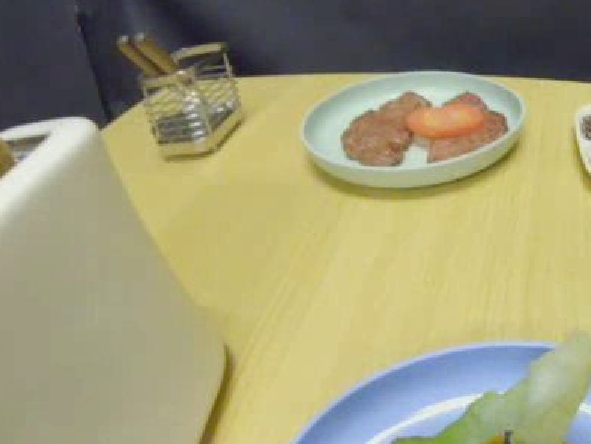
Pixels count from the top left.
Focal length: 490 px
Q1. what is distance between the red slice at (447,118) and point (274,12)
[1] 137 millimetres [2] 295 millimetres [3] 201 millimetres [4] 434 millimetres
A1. [4] 434 millimetres

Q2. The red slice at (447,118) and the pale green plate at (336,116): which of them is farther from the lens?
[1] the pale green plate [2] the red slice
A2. [1] the pale green plate

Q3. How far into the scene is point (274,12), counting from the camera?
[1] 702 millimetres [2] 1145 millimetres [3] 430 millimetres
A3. [1] 702 millimetres

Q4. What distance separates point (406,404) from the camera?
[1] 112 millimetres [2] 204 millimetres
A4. [2] 204 millimetres

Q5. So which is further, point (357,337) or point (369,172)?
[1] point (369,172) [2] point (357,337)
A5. [1] point (369,172)

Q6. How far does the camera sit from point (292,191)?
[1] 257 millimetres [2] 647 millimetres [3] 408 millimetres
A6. [3] 408 millimetres

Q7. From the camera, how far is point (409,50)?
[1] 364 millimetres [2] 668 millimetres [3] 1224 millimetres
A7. [2] 668 millimetres

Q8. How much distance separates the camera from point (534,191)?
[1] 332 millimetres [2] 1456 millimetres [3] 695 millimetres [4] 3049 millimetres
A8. [1] 332 millimetres

